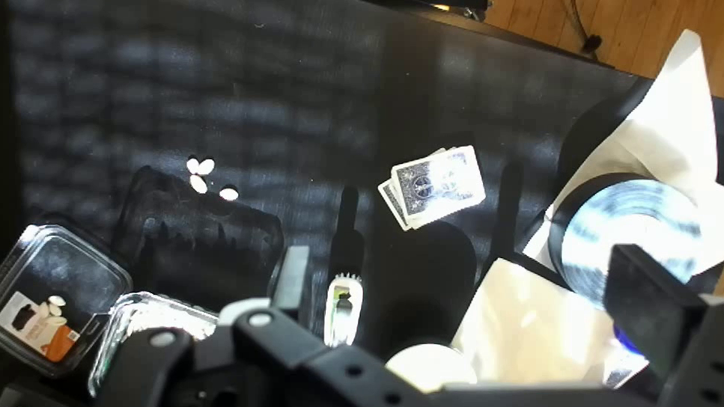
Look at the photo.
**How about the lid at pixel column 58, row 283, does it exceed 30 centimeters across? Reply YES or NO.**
NO.

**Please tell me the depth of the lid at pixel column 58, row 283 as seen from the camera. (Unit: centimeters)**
65.0 centimeters.

